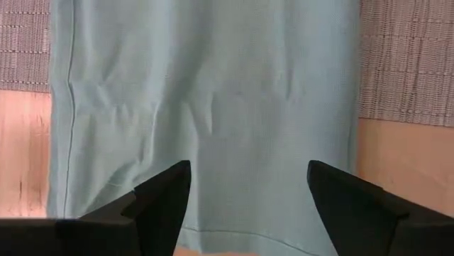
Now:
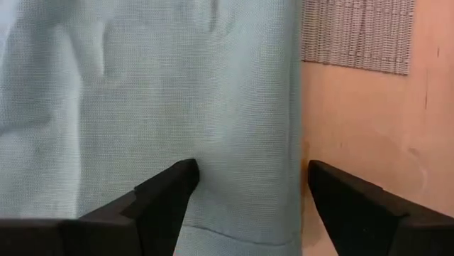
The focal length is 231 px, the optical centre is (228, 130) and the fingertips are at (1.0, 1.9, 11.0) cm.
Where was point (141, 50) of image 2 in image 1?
[236, 113]
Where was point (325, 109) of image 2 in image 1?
[379, 156]
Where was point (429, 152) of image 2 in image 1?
out of view
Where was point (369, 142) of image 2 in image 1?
[416, 181]
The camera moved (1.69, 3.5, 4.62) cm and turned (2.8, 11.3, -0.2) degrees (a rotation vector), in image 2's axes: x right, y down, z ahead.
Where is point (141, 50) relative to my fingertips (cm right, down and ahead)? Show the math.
Same point in image 1: (236, 113)
Lens distortion: small
With the camera's turn undone = (236, 113) rotated by (-2.8, -11.3, 0.2) degrees = (190, 124)
Parallax in y = 124 − 50 = 74 px
Pixels from centre = 124 − 130 = -6 px
Depth = (focal length × move down − pixels from centre × move ahead) / parallax = (231 × 3.5 − (-6) × 4.62) / 74 = (808.5 − (-27.72)) / 74 = 836.22 / 74 = 11.3 cm
Right of the camera = (x − centre x) × depth / focal length = (141 − 228) × 11.3 / 231 = -4.3 cm
Down from the camera = (y − centre y) × depth / focal length = (50 − 130) × 11.3 / 231 = -3.9 cm
From the fingertips = (right, down, depth) − fingertips = (-4.3, -3.9, 11.3) − (1.0, 1.9, 11.0) = (-5.3, -5.8, 0.3) cm
Between the fingers? no
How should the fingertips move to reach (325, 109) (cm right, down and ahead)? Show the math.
Same point in image 1: (379, 156)
Lens distortion: small
With the camera's turn undone = (379, 156) rotated by (-2.8, -11.3, 0.2) degrees = (321, 165)
Parallax in y = 165 − 109 = 56 px
Pixels from centre = 165 − 130 = 35 px
Depth = (focal length × move down − pixels from centre × move ahead) / parallax = (231 × 3.5 − 35 × 4.62) / 56 = (808.5 − 161.7) / 56 = 646.8 / 56 = 11.5 cm
Right of the camera = (x − centre x) × depth / focal length = (325 − 228) × 11.5 / 231 = 4.8 cm
Down from the camera = (y − centre y) × depth / focal length = (109 − 130) × 11.5 / 231 = -1.0 cm
From the fingertips = (right, down, depth) − fingertips = (4.8, -1.0, 11.5) − (1.0, 1.9, 11.0) = (3.8, -2.9, 0.5) cm
Between the fingers? no
